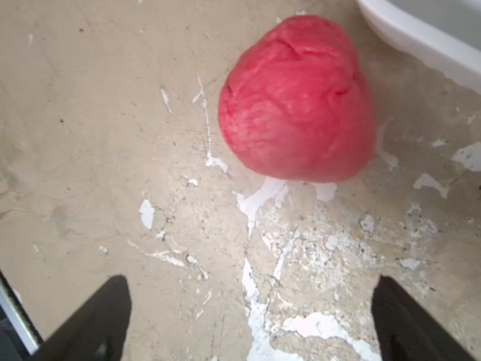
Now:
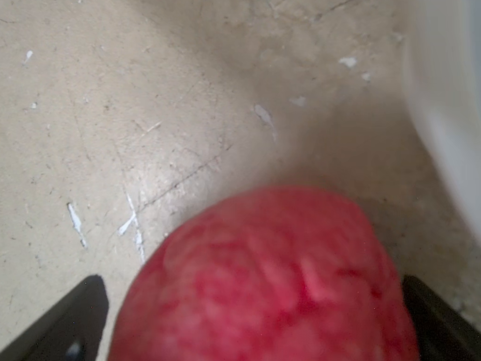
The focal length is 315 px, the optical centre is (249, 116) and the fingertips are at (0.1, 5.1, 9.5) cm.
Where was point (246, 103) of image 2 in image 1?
[271, 17]
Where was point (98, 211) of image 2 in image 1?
[179, 90]
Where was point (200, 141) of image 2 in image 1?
[243, 41]
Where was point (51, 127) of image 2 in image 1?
[151, 43]
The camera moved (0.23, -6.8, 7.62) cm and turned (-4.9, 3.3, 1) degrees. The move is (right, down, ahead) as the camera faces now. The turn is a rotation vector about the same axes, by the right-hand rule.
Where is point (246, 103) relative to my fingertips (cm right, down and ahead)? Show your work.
Same point in image 1: (271, 17)
Lens distortion: small, but non-square pixels can throw off triangulation
Depth by eye: about 11.1 cm
Right of the camera = (x - centre x) * depth / focal length = (246 - 249) * 11.1 / 315 = -0.1 cm
Down from the camera = (y - centre y) * depth / focal length = (103 - 116) * 11.1 / 315 = -0.5 cm
From the fingertips = (right, down, depth) - fingertips = (-0.1, -0.5, 11.1) - (0.1, 5.1, 9.5) = (-0.2, -5.6, 1.6) cm
Would the fingertips close on that exact spot? no
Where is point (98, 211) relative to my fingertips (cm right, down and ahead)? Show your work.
Same point in image 1: (179, 90)
Lens distortion: small
With the camera's turn undone = (179, 90) rotated by (4.9, -3.3, -1) degrees = (158, 63)
Disparity in y = 63 - 211 = -148 px
Pixels from centre = 63 - 116 = -53 px
Depth = (focal length * move down - pixels from centre * move ahead) / disparity = (315 * (-6.8) - (-53) * 7.62) / (-148) = (-2142 - (-403.86)) / (-148) = -1738.14 / (-148) = 11.7 cm
Right of the camera: about -5.7 cm
Down from the camera: about 3.3 cm
From the fingertips = (right, down, depth) - fingertips = (-5.7, 3.3, 11.7) - (0.1, 5.1, 9.5) = (-5.8, -1.8, 2.2) cm
Would the fingertips close on that exact spot? no
